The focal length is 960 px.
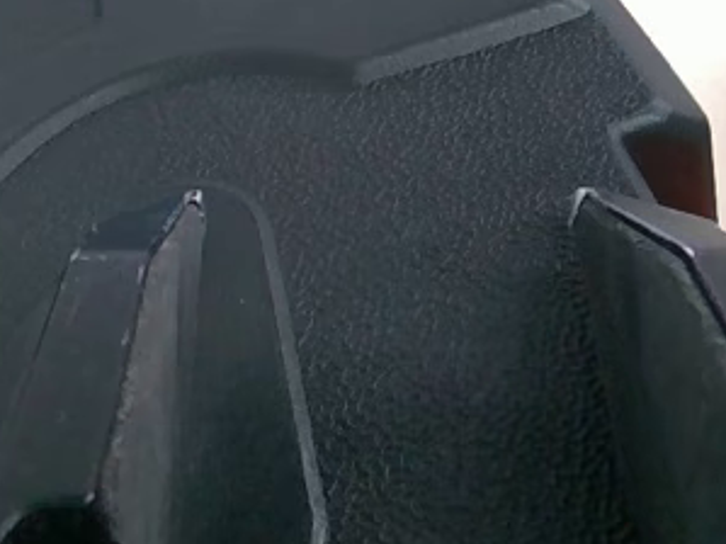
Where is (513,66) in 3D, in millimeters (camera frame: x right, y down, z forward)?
(18, -25, 117)

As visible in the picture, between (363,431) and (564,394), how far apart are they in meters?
0.02

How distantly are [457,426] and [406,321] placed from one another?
0.45 inches

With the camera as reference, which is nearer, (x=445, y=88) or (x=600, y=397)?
(x=600, y=397)

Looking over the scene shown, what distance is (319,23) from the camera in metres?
0.12

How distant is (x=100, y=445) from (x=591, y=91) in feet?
0.26

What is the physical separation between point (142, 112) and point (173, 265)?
0.04 meters

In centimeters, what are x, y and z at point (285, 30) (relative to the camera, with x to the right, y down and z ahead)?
(-1.0, -3.2, 12.3)

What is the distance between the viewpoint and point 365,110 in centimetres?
11.7

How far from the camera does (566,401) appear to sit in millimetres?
93

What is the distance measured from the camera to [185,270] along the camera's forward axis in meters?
0.09

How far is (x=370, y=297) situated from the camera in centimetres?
9.6

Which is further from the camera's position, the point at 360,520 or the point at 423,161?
the point at 423,161

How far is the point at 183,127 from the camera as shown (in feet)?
0.37

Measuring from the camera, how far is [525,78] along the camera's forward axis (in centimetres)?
11.6

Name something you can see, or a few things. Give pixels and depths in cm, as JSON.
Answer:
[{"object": "lid", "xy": [265, 54], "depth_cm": 12.3}]

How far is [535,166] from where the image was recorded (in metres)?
0.11

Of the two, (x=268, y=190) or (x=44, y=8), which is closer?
(x=268, y=190)
